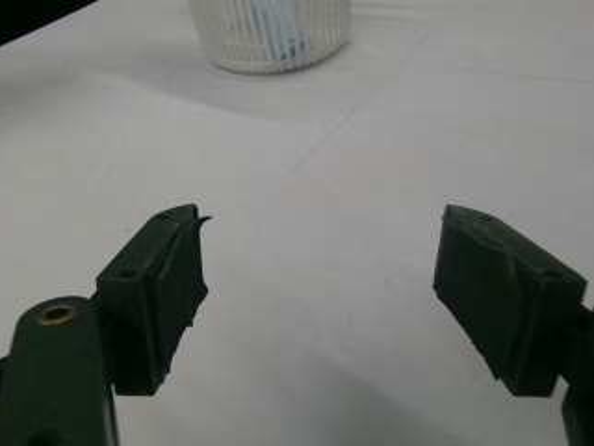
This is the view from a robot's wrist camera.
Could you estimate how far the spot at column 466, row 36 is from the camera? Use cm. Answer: 29.7 centimeters
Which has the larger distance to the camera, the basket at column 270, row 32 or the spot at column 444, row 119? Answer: the basket at column 270, row 32
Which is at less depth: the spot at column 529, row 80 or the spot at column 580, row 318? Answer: the spot at column 580, row 318
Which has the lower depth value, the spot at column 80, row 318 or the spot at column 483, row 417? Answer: the spot at column 80, row 318
